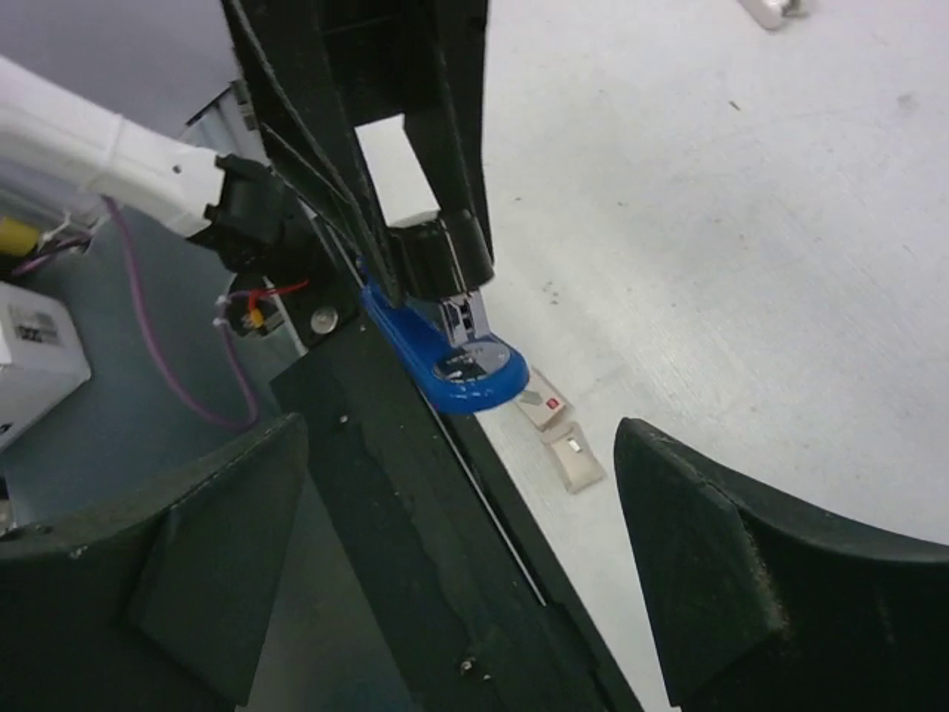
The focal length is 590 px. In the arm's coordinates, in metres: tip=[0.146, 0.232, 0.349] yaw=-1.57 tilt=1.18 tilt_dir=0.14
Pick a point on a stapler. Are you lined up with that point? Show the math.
Stapler: pixel (445, 356)
Going straight down, the gripper lands at: (613, 496)
Gap right in the image: about -0.023 m
Gap up in the image: about 0.034 m
Image right, in the arm's axes = (cos(yaw), sin(yaw)) = (cos(-1.57), sin(-1.57)) = (0.001, -1.000)
Image up, in the arm's axes = (-sin(yaw), cos(yaw)) = (1.000, 0.001)
Move = gap right * image right + gap up * image up = -0.023 * (0.001, -1.000) + 0.034 * (1.000, 0.001) = (0.034, 0.023) m
New position = tip + move = (0.146, 0.232) + (0.034, 0.023) = (0.180, 0.255) m
Distance to move = sqrt(0.034^2 + 0.023^2) = 0.041 m
Lined up (within 0.02 m)? 0.041 >= 0.02, so no
